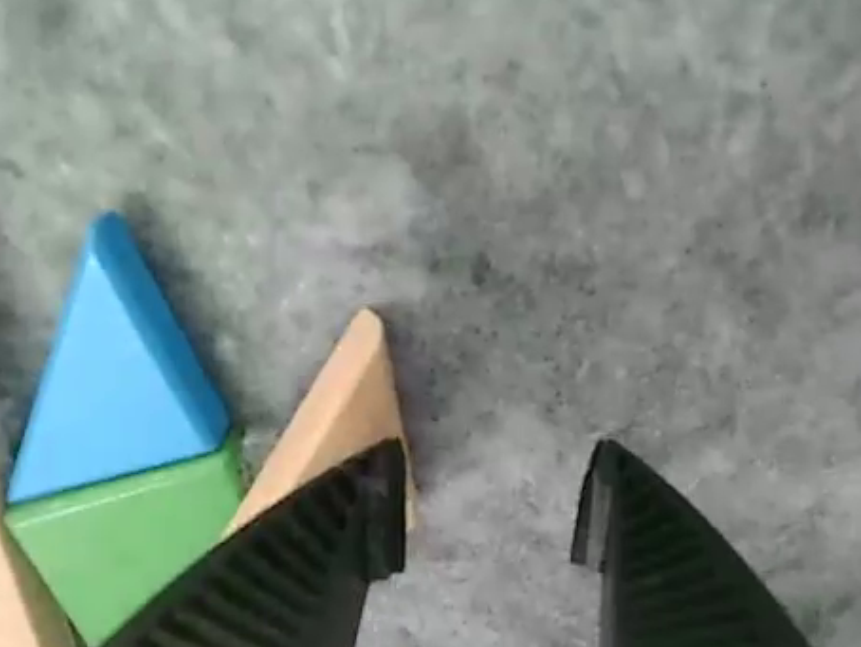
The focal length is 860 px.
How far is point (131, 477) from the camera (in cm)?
12.1
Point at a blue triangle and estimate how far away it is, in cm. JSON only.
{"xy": [128, 397], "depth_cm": 11.4}
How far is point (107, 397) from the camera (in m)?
0.114
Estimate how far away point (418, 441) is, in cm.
12.5
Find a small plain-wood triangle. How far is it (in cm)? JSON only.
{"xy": [346, 414], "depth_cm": 11.1}
